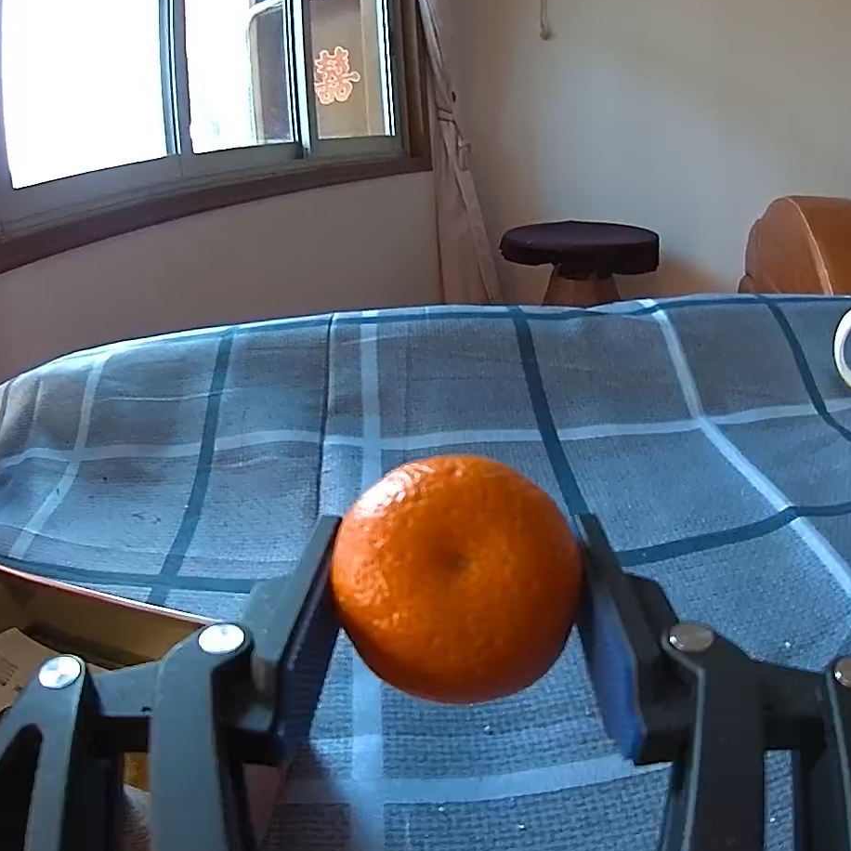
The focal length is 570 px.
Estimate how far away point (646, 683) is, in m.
0.069
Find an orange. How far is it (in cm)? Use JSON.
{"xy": [454, 572], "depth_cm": 8.7}
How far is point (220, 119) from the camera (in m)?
1.383
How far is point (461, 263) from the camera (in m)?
2.377
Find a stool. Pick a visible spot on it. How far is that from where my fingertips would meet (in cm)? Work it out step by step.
Where the fingertips would meet: pixel (455, 533), depth ~ 13.1 cm
Stool: pixel (583, 254), depth ~ 188.9 cm
Forward = object depth - fingertip depth = 188.9 - 13.1 = 175.8 cm
Right of the fingertips ~ 43.9 cm
Down from the fingertips ~ -48.6 cm
Straight-line distance = sqrt(forward**2 + right**2 + down**2) = sqrt(175.8**2 + 43.9**2 + (-48.6)**2) = 187.6 cm
